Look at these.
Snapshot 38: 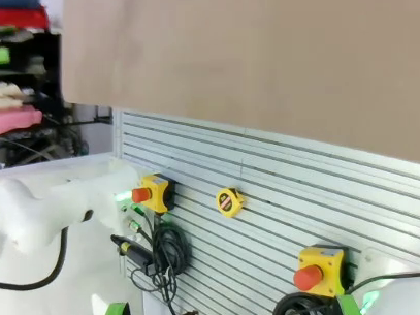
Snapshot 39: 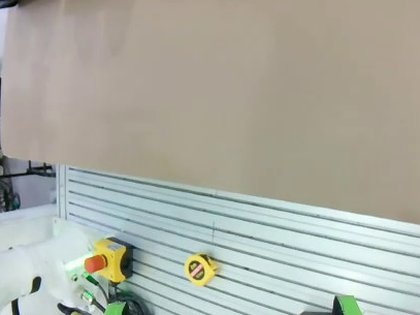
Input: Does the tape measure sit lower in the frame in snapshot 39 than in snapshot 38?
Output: Yes.
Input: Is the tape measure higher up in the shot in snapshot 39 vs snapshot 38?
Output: No.
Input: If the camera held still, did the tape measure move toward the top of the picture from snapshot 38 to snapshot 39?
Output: No.
